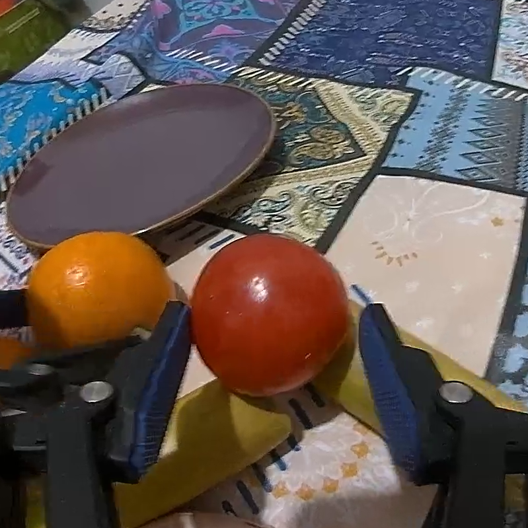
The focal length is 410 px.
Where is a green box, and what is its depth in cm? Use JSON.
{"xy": [3, 47], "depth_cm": 113.2}
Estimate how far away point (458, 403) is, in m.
0.07
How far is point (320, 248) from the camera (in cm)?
19.8
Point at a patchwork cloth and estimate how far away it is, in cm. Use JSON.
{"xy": [458, 151], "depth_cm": 22.9}
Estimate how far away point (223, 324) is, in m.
0.10
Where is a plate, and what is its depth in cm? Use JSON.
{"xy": [146, 160], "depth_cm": 28.1}
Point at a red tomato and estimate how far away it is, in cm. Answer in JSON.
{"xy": [271, 315], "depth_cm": 10.2}
